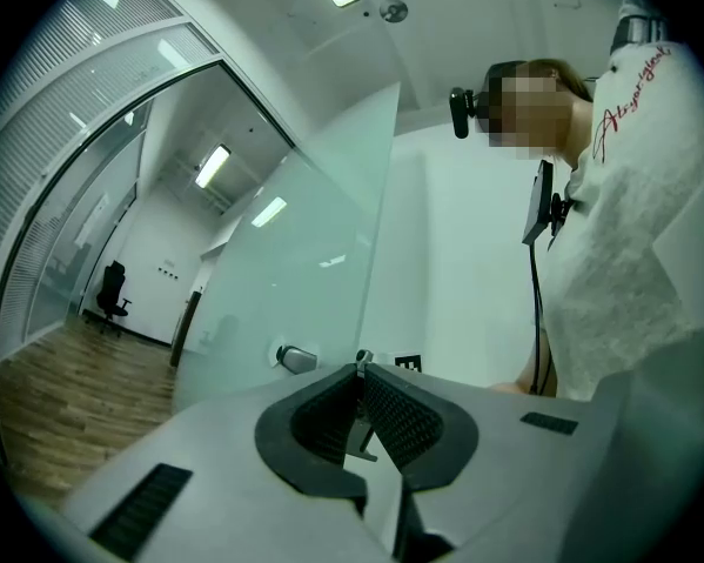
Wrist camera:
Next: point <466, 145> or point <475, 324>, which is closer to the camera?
point <475, 324>

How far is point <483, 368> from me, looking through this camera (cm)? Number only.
37.7

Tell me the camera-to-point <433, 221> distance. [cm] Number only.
64.0

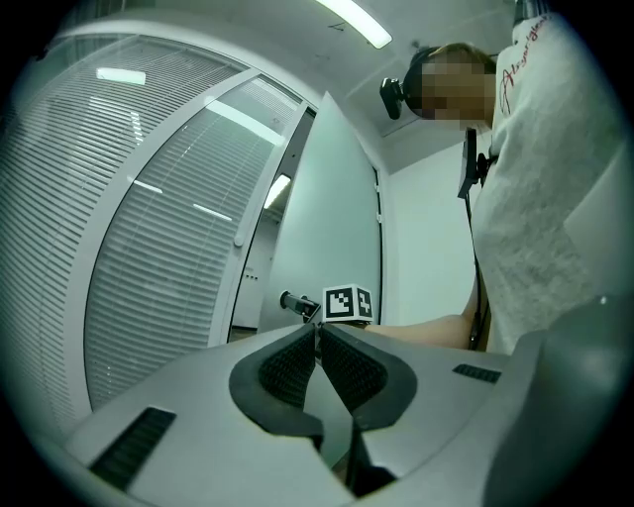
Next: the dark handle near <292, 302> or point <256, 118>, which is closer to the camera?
dark handle near <292, 302>

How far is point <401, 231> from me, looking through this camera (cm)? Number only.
122.2

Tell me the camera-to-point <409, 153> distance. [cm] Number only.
154.7

